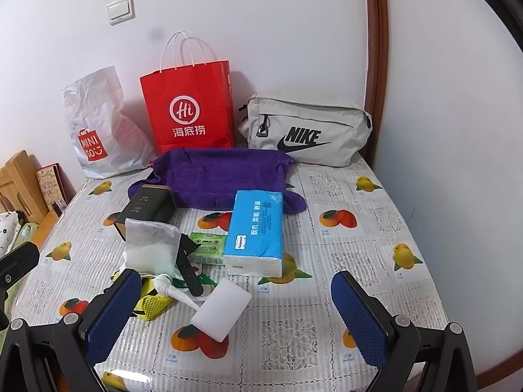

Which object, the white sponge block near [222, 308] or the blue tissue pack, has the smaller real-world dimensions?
white sponge block
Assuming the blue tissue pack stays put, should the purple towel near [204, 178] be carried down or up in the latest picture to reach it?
down
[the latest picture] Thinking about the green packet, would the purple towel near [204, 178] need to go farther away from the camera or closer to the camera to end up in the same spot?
closer
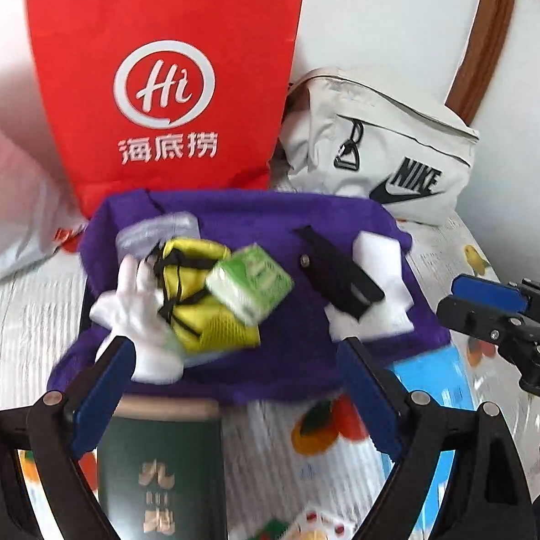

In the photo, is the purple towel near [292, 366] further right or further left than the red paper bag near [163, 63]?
right
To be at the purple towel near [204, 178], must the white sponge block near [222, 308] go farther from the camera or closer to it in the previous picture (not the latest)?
farther
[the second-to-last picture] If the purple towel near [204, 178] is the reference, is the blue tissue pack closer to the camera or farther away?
closer
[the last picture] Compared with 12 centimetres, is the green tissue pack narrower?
Yes.
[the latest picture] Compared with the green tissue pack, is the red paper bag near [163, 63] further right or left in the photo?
left
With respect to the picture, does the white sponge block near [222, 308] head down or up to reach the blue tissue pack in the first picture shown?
up
